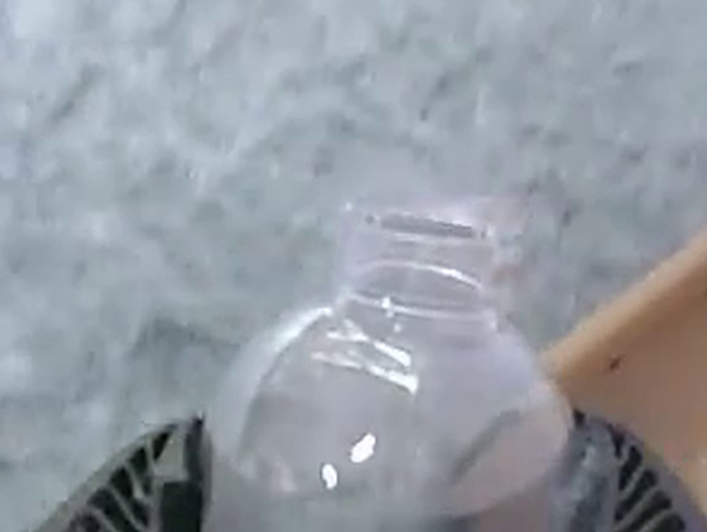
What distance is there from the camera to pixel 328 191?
25.8 cm

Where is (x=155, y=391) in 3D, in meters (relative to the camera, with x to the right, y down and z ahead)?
(-0.040, 0.026, 0.225)

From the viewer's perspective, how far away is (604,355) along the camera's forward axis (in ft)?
0.709

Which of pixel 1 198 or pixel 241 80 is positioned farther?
pixel 241 80

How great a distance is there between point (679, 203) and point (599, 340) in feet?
0.335

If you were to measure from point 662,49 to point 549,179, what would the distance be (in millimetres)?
67

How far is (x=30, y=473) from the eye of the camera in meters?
0.213

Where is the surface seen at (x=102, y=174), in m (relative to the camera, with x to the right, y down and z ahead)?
(-0.056, -0.020, 0.248)

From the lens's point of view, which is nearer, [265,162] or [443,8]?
[265,162]

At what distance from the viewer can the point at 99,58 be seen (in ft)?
0.865

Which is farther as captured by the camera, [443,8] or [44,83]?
[443,8]

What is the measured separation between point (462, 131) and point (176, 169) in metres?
0.074

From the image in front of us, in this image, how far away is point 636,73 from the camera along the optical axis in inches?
11.93

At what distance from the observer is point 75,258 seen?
0.237 m

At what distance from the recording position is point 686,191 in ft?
0.934

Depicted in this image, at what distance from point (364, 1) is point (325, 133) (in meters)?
0.048

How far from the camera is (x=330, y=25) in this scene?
11.23 inches

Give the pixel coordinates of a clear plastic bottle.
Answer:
[393,391]
